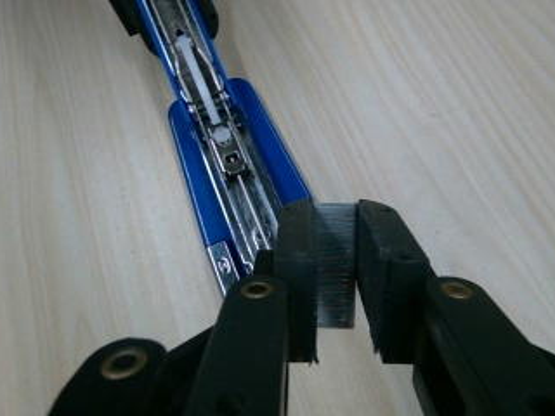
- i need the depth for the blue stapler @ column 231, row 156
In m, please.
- approximately 0.173 m
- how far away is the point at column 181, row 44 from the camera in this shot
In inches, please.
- approximately 7.2 in
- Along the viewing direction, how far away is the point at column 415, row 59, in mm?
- approximately 214 mm
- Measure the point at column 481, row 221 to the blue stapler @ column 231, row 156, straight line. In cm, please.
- approximately 12.7 cm
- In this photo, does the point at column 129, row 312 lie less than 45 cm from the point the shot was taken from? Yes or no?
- yes
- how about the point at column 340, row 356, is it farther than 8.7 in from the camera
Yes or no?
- no
